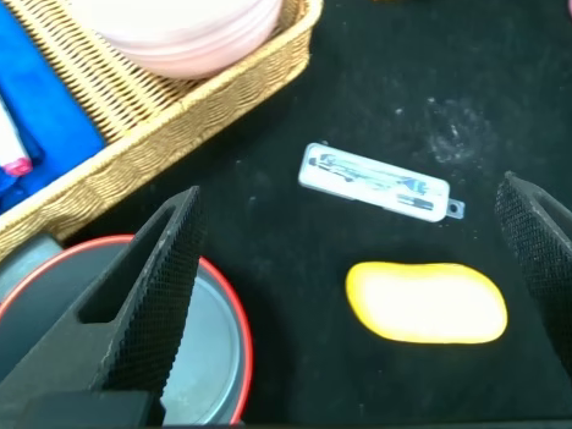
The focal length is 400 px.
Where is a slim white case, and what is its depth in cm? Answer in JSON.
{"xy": [339, 172], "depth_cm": 32.6}
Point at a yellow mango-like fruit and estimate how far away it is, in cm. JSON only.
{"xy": [422, 302], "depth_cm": 27.3}
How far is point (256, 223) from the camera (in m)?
0.314
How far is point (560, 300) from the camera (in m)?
0.094
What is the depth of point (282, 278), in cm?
30.6
